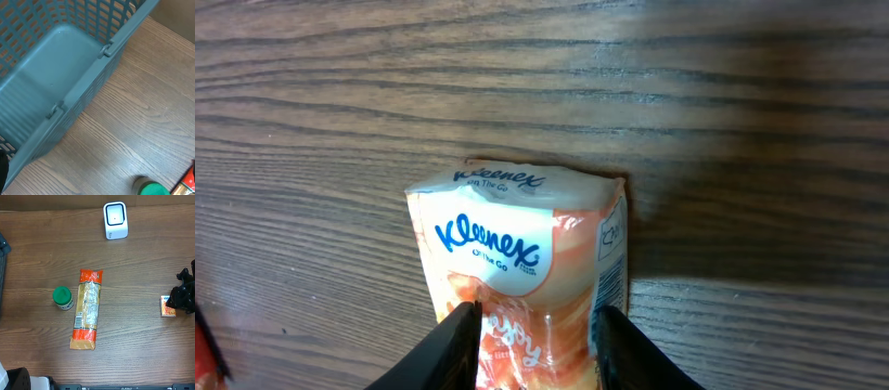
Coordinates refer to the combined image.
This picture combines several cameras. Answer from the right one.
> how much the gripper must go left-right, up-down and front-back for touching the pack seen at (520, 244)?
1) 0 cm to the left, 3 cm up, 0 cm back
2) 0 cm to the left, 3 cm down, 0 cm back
1
